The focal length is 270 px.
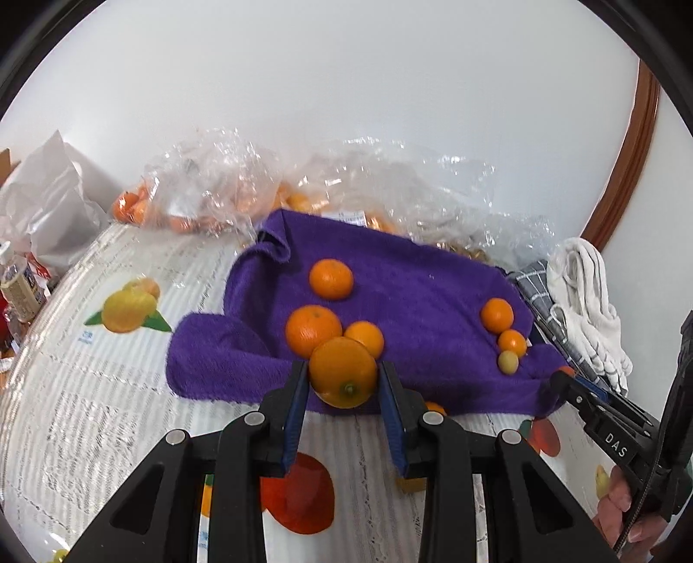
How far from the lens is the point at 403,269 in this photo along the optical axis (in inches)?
12.79

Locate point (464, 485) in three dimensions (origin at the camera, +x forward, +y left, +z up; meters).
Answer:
(0.049, -0.030, -0.045)

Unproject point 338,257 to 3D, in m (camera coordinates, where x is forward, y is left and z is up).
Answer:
(0.302, 0.006, 0.049)

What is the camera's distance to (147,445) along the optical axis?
10.9 centimetres

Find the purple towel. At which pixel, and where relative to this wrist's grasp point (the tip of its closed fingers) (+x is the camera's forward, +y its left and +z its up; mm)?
(433,295), offset (172, -106, 41)

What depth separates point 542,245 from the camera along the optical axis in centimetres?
32.3

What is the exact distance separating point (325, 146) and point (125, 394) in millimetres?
365

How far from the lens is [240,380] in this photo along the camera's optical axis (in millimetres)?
142

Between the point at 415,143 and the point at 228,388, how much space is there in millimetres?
392

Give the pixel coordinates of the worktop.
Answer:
[87, 390]

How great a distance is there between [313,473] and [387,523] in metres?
0.057

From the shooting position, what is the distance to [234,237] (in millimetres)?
279

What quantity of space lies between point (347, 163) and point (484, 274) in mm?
244

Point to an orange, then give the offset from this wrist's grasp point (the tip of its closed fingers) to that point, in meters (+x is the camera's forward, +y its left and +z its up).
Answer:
(343,373), offset (-0.022, 0.000, 0.004)

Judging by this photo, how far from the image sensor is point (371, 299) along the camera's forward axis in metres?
0.262

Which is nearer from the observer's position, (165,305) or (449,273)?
(165,305)

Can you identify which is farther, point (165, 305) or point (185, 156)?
point (185, 156)

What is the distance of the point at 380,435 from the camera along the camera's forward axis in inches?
6.47

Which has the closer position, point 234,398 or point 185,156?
point 234,398

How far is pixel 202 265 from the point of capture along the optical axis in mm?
234
